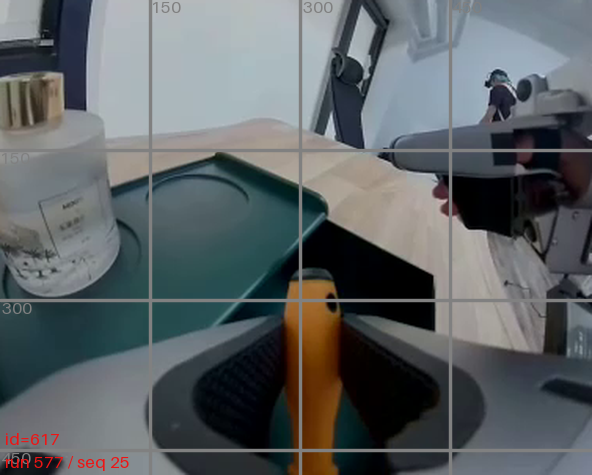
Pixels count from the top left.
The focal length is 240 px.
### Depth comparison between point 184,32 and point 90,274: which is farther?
Point 184,32.

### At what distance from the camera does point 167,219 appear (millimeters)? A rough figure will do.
150 millimeters.

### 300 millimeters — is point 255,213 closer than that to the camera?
Yep.

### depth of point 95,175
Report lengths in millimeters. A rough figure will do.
86 millimeters.

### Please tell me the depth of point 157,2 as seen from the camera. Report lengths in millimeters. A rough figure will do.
450 millimeters.

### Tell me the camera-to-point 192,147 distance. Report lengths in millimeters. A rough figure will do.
425 millimeters.

